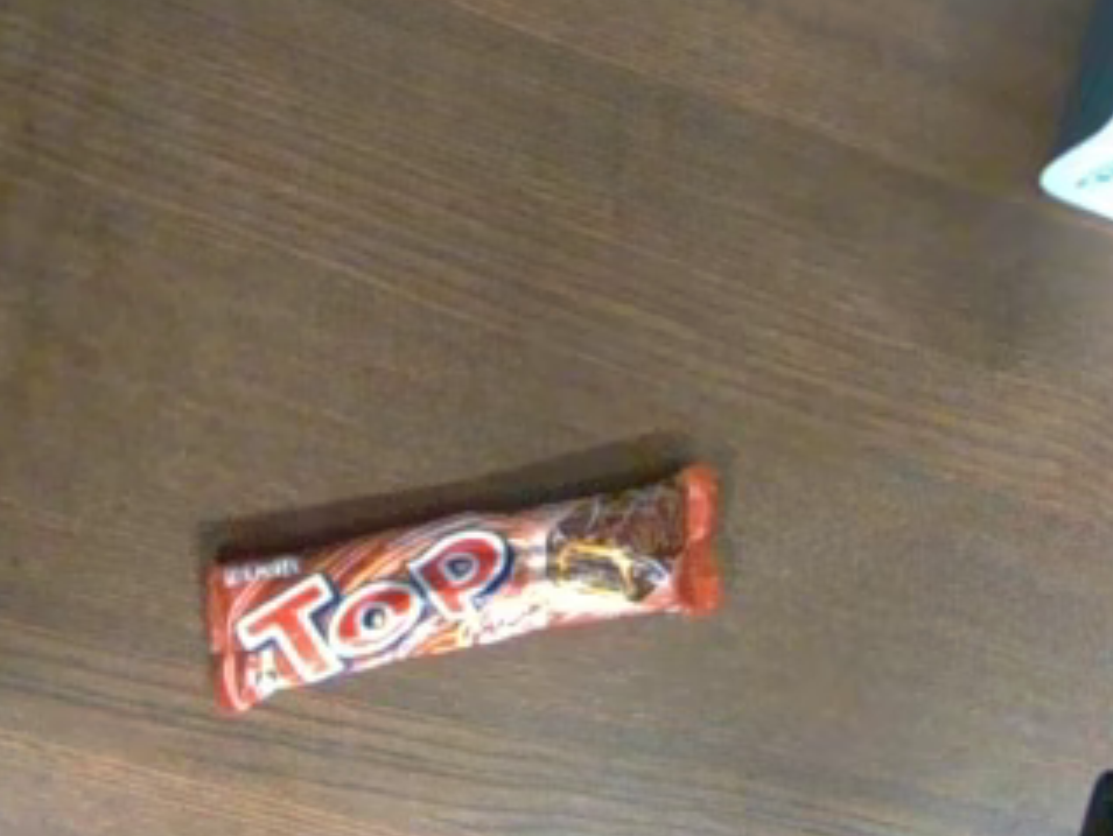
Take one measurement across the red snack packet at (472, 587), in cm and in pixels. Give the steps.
Actual size ≈ 17.4 cm
Opposite edges: (212, 641), (709, 539)
Size in pixels = sqrt((709 - 212)^2 + (641 - 539)^2) = 507 px
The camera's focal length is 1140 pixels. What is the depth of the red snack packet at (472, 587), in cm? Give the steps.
Depth = focal length * actual size / size in pixels = 1140 * 17.4 / 507 = 39.1 cm
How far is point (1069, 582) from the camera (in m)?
0.436
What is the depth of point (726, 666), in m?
0.414
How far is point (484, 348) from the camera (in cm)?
40.1
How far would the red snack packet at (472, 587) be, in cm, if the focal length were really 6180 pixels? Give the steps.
Depth = focal length * actual size / size in pixels = 6180 * 17.4 / 507 = 212.1 cm
